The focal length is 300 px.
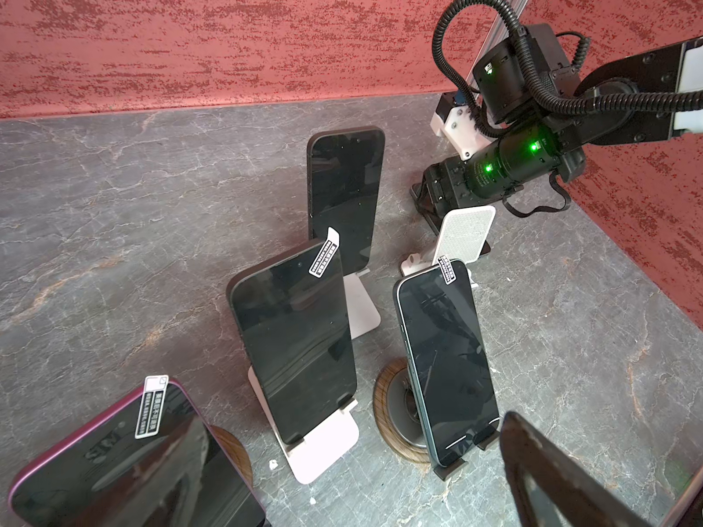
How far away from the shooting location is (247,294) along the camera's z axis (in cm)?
16.1

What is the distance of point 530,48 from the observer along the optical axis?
0.849 feet

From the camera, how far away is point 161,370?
0.916ft

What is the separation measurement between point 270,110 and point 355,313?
381 mm

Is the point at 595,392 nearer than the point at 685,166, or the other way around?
the point at 595,392

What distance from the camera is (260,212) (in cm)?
39.9

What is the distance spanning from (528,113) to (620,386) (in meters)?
0.342

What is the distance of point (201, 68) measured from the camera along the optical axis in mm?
471

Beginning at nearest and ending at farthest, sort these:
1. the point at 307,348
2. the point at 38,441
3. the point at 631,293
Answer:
the point at 307,348
the point at 38,441
the point at 631,293

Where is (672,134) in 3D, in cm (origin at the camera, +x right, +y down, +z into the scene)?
(22.7, -8.6, 20.8)

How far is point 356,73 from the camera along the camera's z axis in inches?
23.49

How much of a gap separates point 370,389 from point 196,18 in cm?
52.0

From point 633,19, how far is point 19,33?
88.4 centimetres

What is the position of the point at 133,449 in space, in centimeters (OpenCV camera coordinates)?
(-11.0, 8.8, 15.1)

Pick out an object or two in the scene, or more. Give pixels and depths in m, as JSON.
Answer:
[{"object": "stickered phone", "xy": [295, 337], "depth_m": 0.193}]

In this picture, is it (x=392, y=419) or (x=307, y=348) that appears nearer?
(x=307, y=348)

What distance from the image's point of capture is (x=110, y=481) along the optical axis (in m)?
0.146

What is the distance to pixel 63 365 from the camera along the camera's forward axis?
0.266m
